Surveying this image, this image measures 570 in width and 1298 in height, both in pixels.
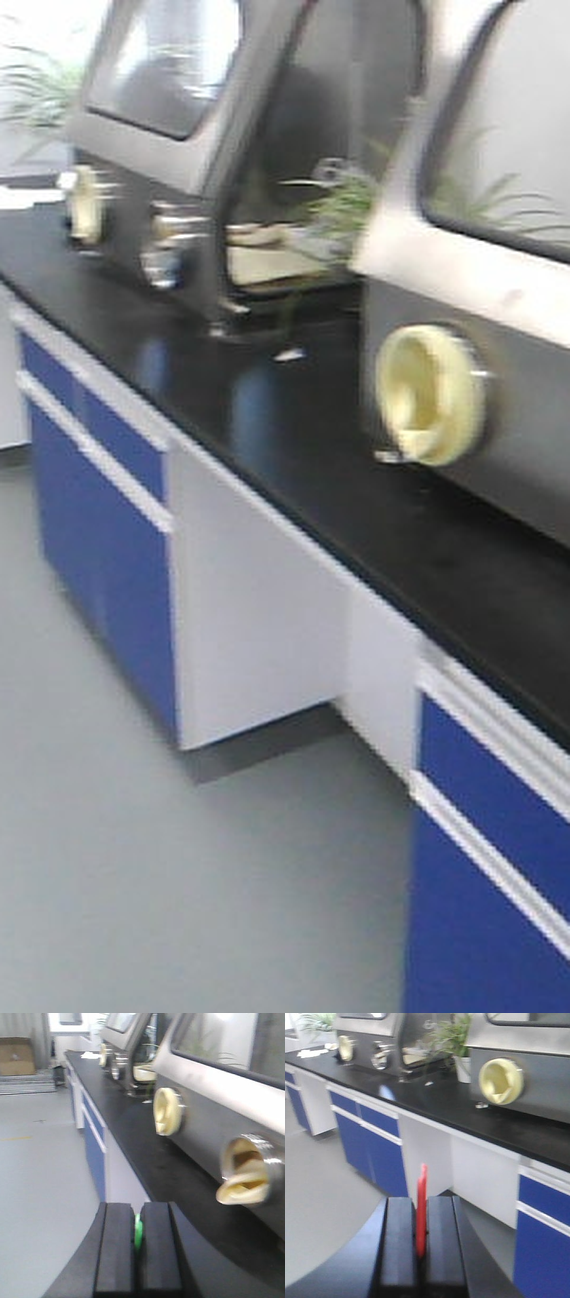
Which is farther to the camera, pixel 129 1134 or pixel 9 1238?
pixel 9 1238

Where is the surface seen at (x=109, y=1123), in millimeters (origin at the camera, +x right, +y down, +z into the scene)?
(-133, -131, 1173)

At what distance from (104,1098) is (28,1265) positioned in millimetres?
907

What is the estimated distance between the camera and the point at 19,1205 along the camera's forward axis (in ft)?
6.131

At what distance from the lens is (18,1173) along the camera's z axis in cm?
220.8

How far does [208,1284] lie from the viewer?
74 mm

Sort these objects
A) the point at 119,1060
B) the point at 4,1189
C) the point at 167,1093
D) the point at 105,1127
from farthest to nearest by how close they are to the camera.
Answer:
1. the point at 4,1189
2. the point at 119,1060
3. the point at 105,1127
4. the point at 167,1093

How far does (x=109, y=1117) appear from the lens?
1223 mm

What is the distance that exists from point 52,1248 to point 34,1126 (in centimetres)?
181.5

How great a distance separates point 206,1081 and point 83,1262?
0.695 meters

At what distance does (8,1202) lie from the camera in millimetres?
1900

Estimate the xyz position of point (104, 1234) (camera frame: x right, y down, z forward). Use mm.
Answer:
(-13, 26, 98)

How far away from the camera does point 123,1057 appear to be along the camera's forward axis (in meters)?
1.500

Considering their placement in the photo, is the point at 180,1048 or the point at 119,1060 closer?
the point at 180,1048

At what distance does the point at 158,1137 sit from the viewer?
1049 mm

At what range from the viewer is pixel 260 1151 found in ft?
1.814

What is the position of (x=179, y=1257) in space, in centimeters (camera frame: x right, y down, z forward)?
(1.1, 3.1, 9.0)

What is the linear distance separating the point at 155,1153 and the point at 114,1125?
277 mm

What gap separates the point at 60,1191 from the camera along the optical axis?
201.7 cm

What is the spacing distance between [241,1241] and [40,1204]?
1.547 m

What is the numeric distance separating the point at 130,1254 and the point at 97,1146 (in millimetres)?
1601

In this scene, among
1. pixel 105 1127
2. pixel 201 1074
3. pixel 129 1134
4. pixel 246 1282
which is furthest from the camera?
pixel 105 1127

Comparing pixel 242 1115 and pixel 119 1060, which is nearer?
pixel 242 1115
